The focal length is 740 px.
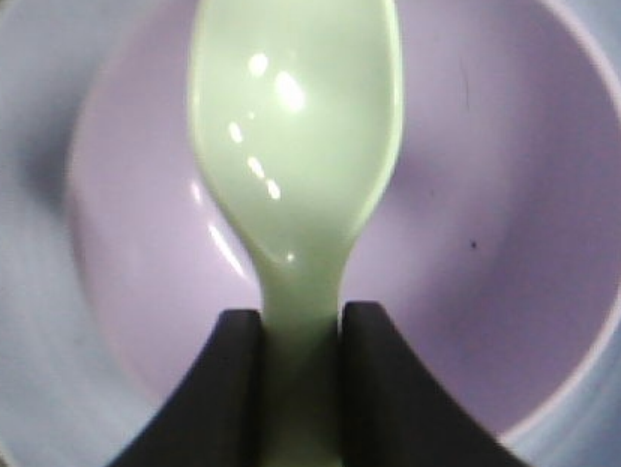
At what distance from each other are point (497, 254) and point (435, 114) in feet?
0.14

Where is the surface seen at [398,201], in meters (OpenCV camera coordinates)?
(0.027, -0.009, 0.226)

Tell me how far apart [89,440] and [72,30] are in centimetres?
12.4

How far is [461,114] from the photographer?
215 millimetres

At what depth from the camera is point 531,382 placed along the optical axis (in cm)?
18.1

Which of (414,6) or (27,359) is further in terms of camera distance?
(27,359)

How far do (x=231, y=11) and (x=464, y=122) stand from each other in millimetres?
118

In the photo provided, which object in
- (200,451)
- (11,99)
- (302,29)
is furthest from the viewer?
(11,99)

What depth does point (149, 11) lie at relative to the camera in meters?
0.18

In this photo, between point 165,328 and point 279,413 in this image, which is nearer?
point 279,413

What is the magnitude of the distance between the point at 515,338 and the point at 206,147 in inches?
4.34

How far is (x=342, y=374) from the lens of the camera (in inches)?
4.36

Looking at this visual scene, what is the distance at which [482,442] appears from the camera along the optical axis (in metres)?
0.08

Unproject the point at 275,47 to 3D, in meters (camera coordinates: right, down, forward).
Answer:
(-0.005, -0.029, 0.113)

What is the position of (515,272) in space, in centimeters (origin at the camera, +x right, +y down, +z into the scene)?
(5.5, 1.0, 20.5)

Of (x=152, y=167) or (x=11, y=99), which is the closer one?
(x=152, y=167)

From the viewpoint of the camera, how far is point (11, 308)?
9.01 inches

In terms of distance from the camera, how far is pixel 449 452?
0.259ft

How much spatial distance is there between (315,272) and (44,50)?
0.487 feet

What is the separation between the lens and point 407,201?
0.23 m

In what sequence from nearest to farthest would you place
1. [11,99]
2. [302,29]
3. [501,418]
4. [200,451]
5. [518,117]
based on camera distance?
[200,451], [302,29], [501,418], [518,117], [11,99]

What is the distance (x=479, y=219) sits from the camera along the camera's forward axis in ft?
0.71
